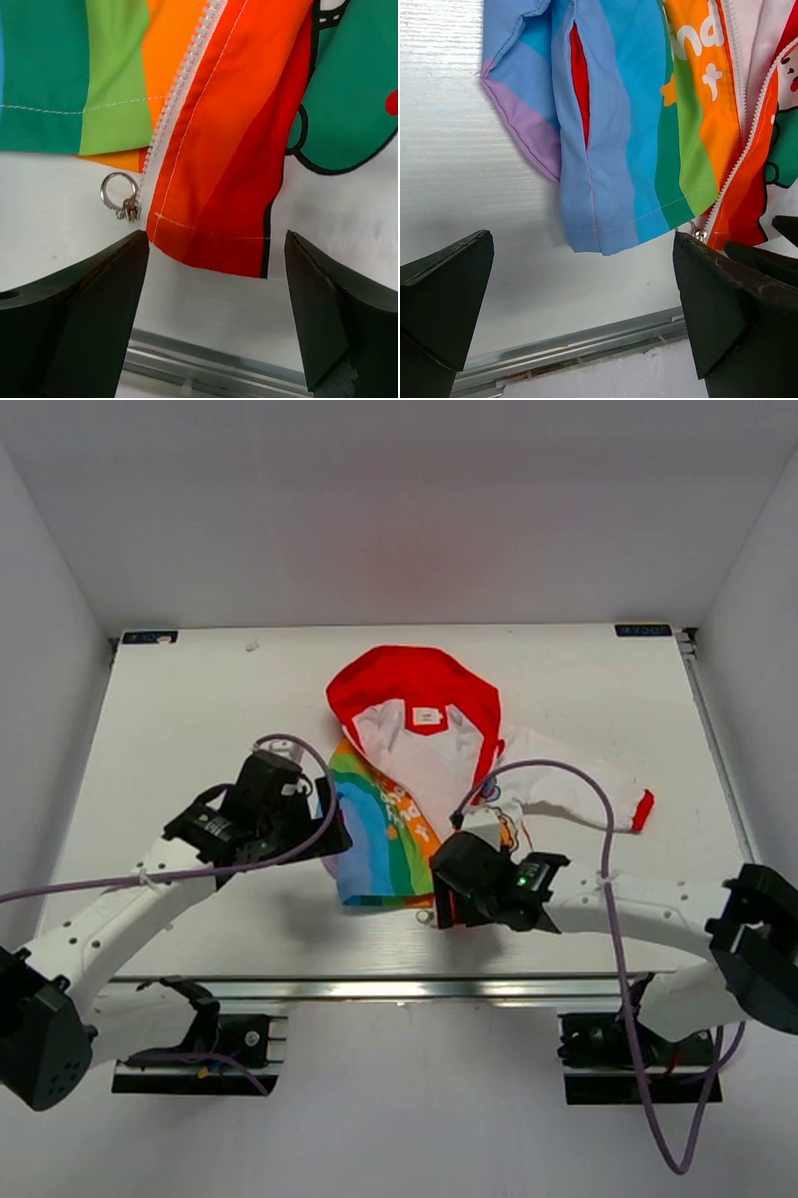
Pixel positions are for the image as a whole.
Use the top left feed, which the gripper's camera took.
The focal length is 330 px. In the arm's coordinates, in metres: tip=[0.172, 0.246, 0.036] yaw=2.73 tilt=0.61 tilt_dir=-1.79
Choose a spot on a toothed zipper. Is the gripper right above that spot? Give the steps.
Toothed zipper: at (181, 75)
Going straight down, the gripper lands at: (220, 230)
Gap right in the picture ≈ -0.016 m
Gap up in the picture ≈ 0.072 m
Picture right, in the arm's axes = (cos(yaw), sin(yaw)) = (cos(2.73), sin(2.73)) = (-0.916, 0.400)
Picture up, in the arm's axes = (-sin(yaw), cos(yaw)) = (-0.400, -0.916)
Move = gap right · picture right + gap up · picture up = -0.016 · (-0.916, 0.400) + 0.072 · (-0.400, -0.916) = (-0.014, -0.072) m
Target = tip + move = (0.172, 0.246) + (-0.014, -0.072) = (0.158, 0.174) m
Length of the move = √((-0.014)² + (-0.072)²) = 0.073 m
Lined up (within 0.02 m)? 0.073 ≥ 0.02, so no
